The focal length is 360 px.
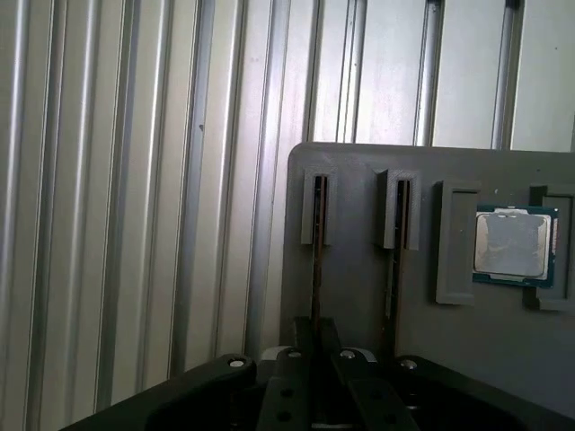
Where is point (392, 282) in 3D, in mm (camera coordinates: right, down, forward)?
(50, 30, 170)

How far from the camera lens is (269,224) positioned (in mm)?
184

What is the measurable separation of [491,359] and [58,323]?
0.227 m

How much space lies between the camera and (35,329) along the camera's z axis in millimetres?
193

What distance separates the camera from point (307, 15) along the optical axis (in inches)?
7.20

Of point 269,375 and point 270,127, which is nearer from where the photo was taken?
point 269,375

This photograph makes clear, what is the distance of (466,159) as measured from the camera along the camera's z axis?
171 millimetres

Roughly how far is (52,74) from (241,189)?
12.2cm

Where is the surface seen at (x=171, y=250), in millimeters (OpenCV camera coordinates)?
(-62, 16, 188)

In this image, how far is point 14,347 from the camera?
19.3 cm

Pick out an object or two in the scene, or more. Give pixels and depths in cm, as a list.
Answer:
- ram (316, 260): 17.1 cm
- grey holder (359, 162): 17.3 cm
- processor chip (512, 245): 16.3 cm

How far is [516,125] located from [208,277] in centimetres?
17.4

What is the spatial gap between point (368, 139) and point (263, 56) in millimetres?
70

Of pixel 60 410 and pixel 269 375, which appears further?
pixel 60 410

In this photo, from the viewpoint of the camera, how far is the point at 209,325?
0.614 feet

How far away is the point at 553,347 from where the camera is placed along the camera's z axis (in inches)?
6.75

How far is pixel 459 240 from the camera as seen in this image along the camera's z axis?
16.5 centimetres
